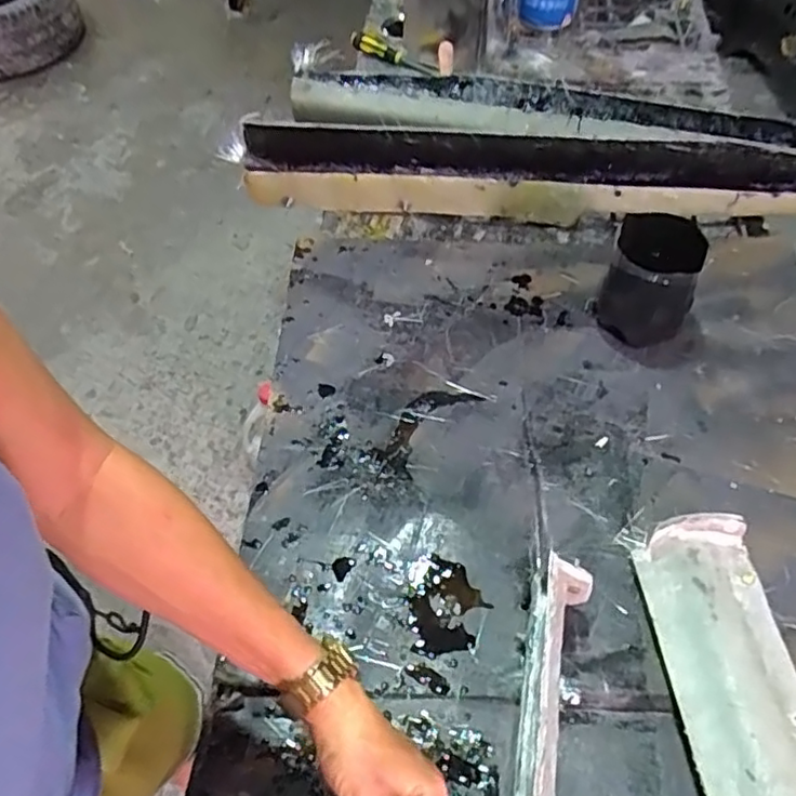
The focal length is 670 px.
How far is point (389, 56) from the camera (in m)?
1.143
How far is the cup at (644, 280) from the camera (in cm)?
76.6
